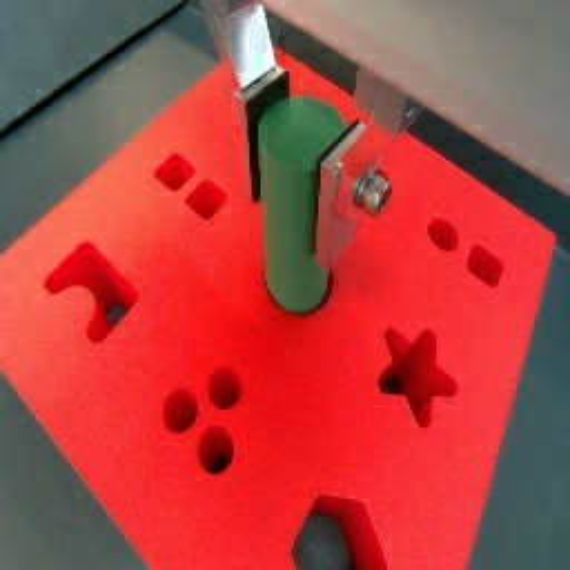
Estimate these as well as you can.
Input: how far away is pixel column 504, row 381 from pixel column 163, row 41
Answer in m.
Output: 0.331 m
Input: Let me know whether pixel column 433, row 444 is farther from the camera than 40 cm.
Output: no
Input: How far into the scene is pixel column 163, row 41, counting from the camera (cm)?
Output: 31.7 cm
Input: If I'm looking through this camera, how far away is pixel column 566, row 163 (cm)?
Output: 6.1 cm
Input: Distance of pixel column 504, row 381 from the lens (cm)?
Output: 16.1 cm
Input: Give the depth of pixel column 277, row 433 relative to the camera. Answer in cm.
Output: 14.5 cm
